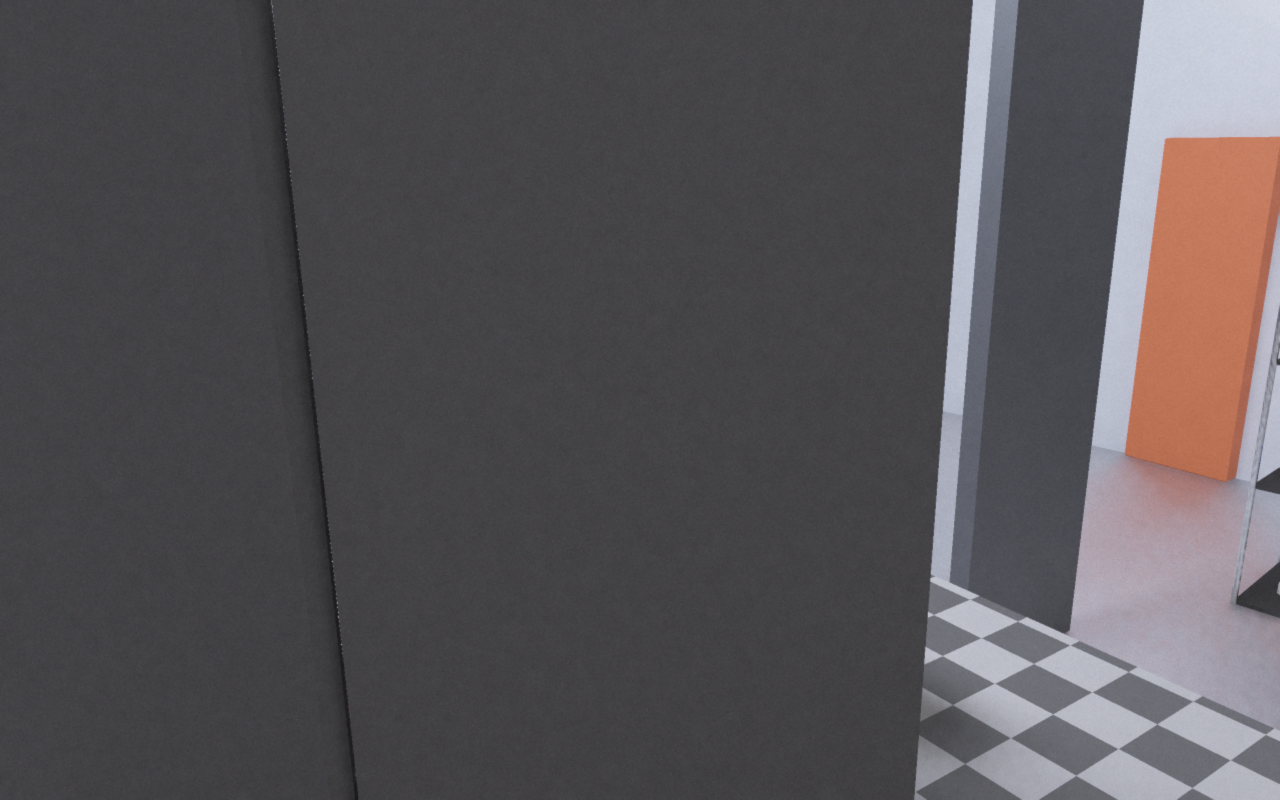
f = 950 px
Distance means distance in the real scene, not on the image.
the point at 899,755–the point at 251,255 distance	36.0 centimetres
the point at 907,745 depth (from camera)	45.1 centimetres
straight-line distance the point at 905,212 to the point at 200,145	25.7 centimetres
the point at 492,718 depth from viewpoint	37.2 centimetres
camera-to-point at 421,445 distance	33.5 centimetres
